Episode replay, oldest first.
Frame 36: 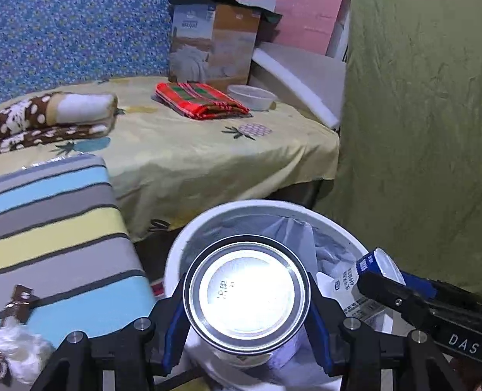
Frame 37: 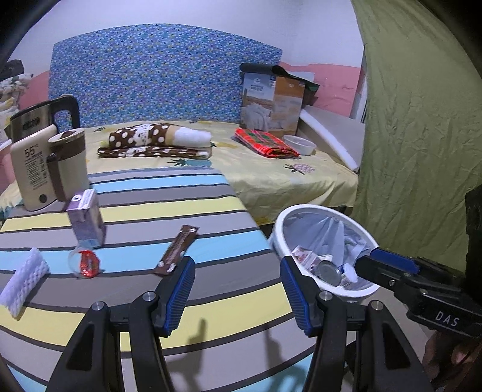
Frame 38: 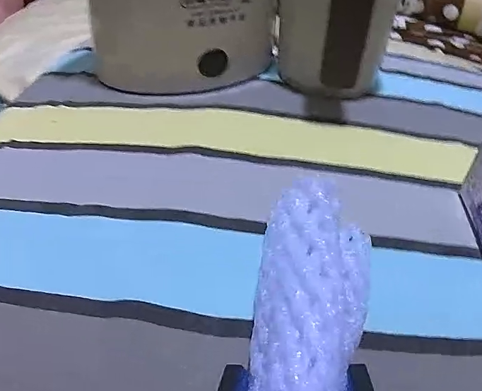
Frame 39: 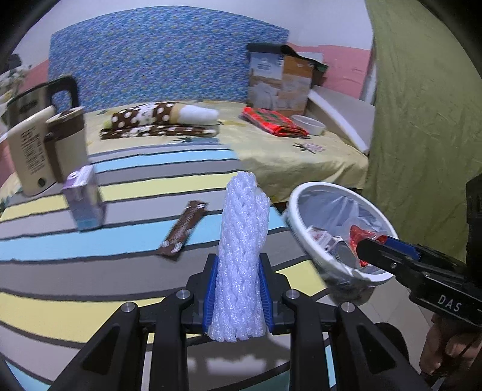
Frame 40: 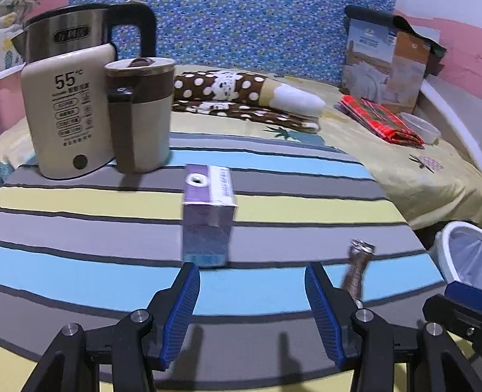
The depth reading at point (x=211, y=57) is 119.5 cm.
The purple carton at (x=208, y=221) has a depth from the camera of 17.0 cm.
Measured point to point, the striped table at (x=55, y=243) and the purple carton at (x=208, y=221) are 16.3 cm apart.
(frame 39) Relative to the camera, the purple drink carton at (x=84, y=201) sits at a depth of 16.1 cm.
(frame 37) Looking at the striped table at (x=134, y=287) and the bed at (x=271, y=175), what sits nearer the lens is the striped table.
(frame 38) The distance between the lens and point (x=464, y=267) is 16.9 cm.
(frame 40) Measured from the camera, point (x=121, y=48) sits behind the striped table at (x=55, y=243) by 86.8 cm.
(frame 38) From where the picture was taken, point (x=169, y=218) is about 18.7 cm away.
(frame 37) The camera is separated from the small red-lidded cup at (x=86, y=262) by 16.3 cm.
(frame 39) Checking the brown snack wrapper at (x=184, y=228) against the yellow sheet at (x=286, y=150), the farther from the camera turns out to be the yellow sheet.
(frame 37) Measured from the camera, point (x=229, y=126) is 134.1 cm away.
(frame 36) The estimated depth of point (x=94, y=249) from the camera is 19.7 cm.
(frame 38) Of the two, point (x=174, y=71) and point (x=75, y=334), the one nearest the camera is point (x=75, y=334).
